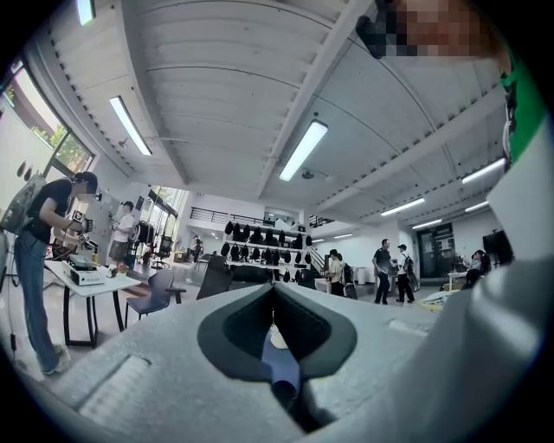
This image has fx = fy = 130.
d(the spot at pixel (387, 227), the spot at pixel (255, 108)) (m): 5.78
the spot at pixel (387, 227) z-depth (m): 4.26
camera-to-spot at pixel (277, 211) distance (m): 5.11
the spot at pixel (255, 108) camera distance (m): 1.37
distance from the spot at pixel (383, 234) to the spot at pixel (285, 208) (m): 4.16
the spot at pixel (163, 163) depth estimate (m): 2.38
